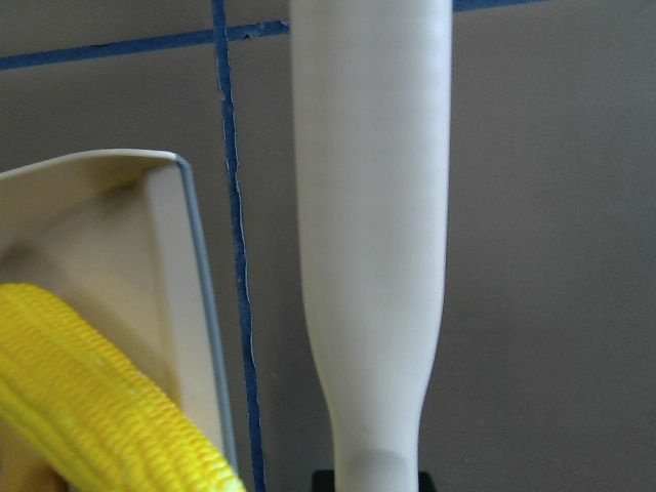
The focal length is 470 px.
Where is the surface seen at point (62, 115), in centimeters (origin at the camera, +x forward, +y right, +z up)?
(38.3, -21.6, 10.5)

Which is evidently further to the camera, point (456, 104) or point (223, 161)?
point (223, 161)

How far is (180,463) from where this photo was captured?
0.148 m

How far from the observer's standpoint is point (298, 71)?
4.37 inches

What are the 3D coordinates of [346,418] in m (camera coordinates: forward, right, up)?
(0.111, 0.004, -0.041)

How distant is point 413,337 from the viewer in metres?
0.109

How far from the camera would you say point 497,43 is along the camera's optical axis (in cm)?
33.5

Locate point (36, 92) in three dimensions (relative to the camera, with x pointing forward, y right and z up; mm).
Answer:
(383, -238, 123)

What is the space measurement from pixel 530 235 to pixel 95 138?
34.6 centimetres

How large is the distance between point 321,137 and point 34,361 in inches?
5.43

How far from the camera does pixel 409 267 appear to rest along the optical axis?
10.6 centimetres

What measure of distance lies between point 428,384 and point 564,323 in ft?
0.364

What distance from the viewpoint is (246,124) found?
1.197 ft

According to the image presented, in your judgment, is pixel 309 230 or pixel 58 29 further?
pixel 58 29

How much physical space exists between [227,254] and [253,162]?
0.076 metres

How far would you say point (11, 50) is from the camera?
382 millimetres

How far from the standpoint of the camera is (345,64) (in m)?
0.103

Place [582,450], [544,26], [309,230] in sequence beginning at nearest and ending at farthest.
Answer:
1. [309,230]
2. [544,26]
3. [582,450]

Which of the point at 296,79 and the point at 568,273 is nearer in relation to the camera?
the point at 296,79

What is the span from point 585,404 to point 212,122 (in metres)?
0.356

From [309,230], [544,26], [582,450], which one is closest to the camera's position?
[309,230]

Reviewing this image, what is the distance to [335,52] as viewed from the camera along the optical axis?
0.339ft

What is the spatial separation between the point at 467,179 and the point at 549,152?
0.060m
